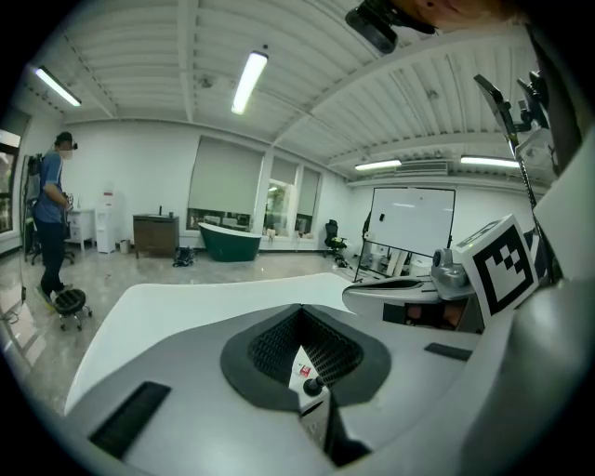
From the lens, pixel <224, 218> is about 3.05 meters away.
From the lens, pixel <329, 233> is about 4.21 meters away.
From the lens, pixel <183, 140> is about 2.07 meters away.
From the lens, pixel <336, 131> is about 2.12 meters away.
